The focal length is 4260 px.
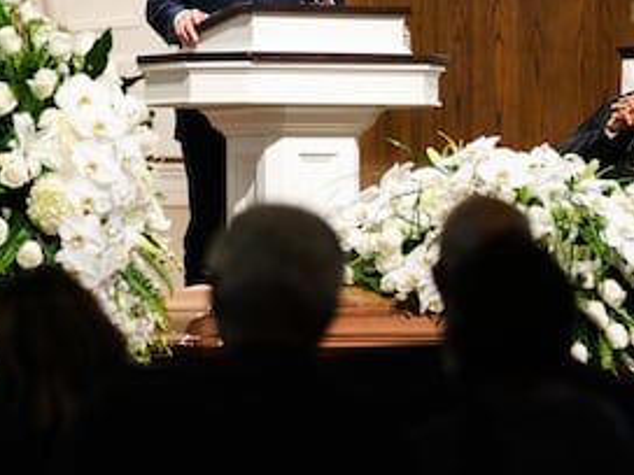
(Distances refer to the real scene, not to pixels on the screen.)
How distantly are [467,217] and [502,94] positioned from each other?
805 centimetres

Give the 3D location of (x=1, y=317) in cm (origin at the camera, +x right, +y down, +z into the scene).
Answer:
(-43, 11, 582)

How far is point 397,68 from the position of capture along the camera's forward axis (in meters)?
10.6

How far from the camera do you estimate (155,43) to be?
20958 millimetres

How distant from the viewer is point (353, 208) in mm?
9642

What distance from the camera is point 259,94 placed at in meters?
10.4

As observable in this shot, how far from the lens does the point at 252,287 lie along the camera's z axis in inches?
181

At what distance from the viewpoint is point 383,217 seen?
30.7 ft

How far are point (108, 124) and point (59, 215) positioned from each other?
229mm

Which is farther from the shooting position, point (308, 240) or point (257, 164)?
point (257, 164)

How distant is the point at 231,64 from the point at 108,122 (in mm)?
1353

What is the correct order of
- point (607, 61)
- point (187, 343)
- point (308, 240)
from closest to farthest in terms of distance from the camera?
1. point (308, 240)
2. point (187, 343)
3. point (607, 61)

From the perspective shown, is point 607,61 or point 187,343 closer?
point 187,343

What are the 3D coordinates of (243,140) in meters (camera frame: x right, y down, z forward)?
(-0.19, -0.25, 10.83)

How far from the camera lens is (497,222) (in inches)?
233

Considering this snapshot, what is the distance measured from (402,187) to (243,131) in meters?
1.47

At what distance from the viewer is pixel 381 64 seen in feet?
34.7

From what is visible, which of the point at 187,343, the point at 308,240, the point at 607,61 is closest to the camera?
the point at 308,240

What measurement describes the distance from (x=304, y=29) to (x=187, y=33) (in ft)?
2.11

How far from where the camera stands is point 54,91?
927 cm

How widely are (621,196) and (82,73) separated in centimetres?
122

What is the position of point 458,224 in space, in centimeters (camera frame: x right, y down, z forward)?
(20, -2, 614)
